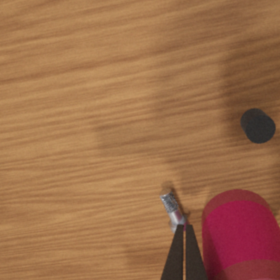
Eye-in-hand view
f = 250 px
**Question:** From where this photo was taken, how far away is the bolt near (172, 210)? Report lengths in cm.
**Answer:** I'd estimate 18.1 cm.

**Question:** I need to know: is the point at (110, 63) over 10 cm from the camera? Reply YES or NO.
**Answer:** YES.

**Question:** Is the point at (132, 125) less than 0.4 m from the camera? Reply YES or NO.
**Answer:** YES.

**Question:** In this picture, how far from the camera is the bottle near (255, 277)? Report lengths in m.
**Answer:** 0.107 m or so.

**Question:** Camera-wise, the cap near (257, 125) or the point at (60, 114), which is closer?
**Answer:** the cap near (257, 125)

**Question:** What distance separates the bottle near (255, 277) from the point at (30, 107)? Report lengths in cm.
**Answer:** Roughly 17.0 cm.

